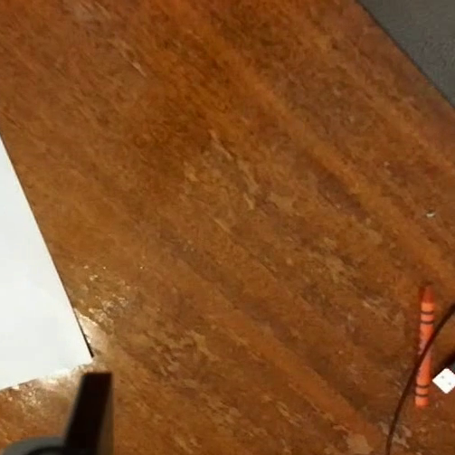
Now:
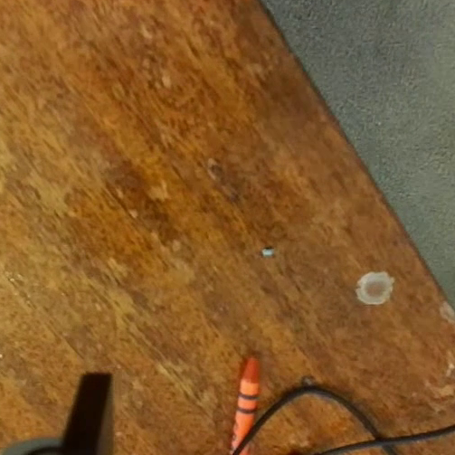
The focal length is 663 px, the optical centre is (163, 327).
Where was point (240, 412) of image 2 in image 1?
[423, 323]
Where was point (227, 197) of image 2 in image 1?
[399, 184]
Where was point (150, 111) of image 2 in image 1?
[343, 139]
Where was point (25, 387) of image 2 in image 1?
[277, 331]
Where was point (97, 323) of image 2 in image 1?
[320, 281]
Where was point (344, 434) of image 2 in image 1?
out of view
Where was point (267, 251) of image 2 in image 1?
[429, 213]
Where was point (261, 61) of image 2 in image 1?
[413, 94]
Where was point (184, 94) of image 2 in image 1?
[364, 125]
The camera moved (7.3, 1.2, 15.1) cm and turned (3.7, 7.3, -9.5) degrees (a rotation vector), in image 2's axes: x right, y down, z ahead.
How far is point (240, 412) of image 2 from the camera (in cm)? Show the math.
In image 1: (423, 323)
Lens distortion: small
With the camera's turn undone = (423, 323) rotated by (-3.7, -7.3, 9.5) degrees = (325, 400)
Disparity in x = 325 - 240 = 85 px
Pixels from centre = 325 - 163 = 162 px
Depth = (focal length × move right - pixels from centre × move ahead) / disparity = (663 × 7.3 - 162 × 15.1) / 85 = (4839.9 - 2446.2) / 85 = 2393.7 / 85 = 28.2 cm
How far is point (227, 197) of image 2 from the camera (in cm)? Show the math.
In image 1: (399, 184)
Lens distortion: small
With the camera's turn undone = (399, 184) rotated by (-3.7, -7.3, 9.5) degrees = (322, 265)
Disparity in x = 322 - 227 = 95 px
Pixels from centre = 322 - 163 = 159 px
Depth = (focal length × move right - pixels from centre × move ahead) / disparity = (663 × 7.3 - 159 × 15.1) / 95 = (4839.9 - 2400.9) / 95 = 2439 / 95 = 25.7 cm
